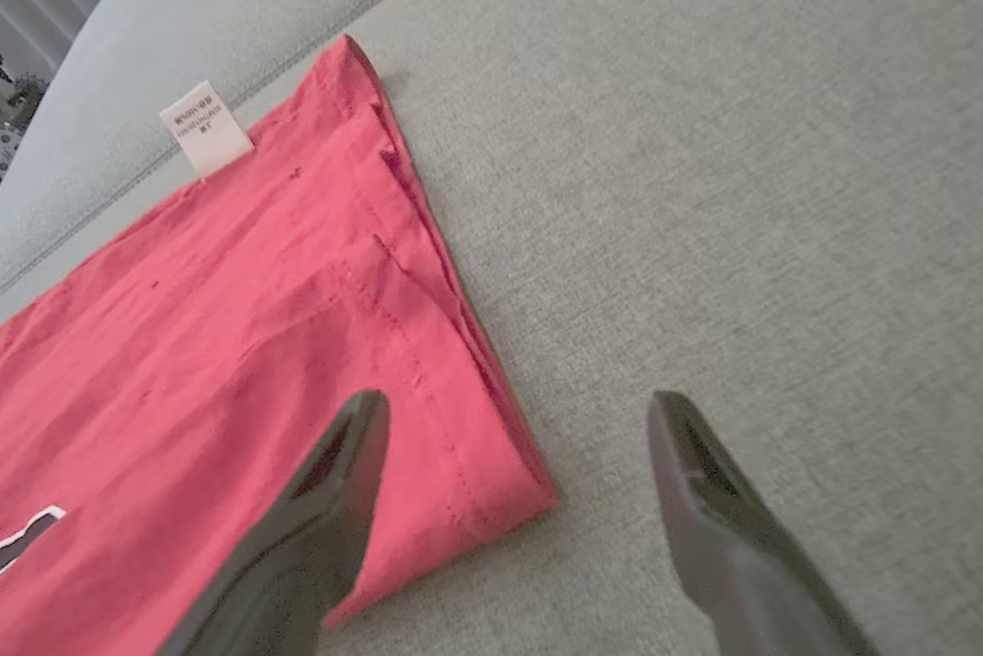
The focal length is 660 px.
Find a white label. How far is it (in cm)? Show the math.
Position in the image: (202, 124)
Endpoints: (183, 97), (227, 162)
Size in the image = √((227 − 183)² + (162 − 97)²) = 78 px
Actual size ≈ 3.2 cm
Distance from the camera = focal length × actual size / size in the image = 660 × 3.2 / 78 = 27.1 cm
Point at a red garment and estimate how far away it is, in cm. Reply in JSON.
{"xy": [76, 468], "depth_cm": 21.0}
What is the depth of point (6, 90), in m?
2.54
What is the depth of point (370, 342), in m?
0.17
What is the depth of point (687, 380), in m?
0.14
